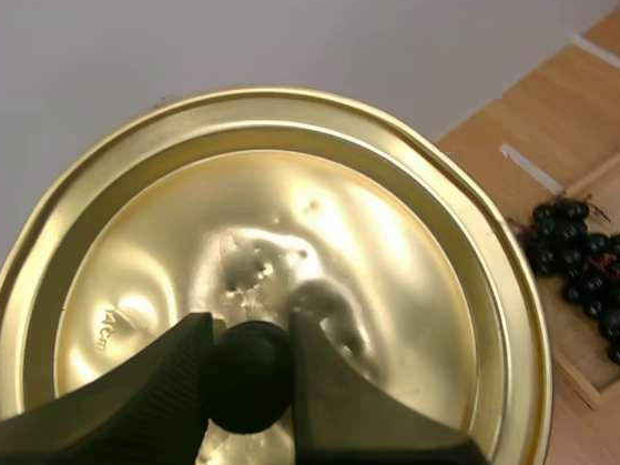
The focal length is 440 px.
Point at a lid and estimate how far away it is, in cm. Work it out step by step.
Location: (253, 203)
Endpoints: (17, 242), (538, 303)
Span in pixels = √((538 - 17)² + (303 - 242)²) = 525 px
Real span ≈ 16.3 cm
Distance = focal length × real span / span in pixels = 440 × 16.3 / 525 = 13.7 cm
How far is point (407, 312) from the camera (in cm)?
13.9
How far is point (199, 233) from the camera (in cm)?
14.7
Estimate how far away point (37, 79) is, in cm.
25.1
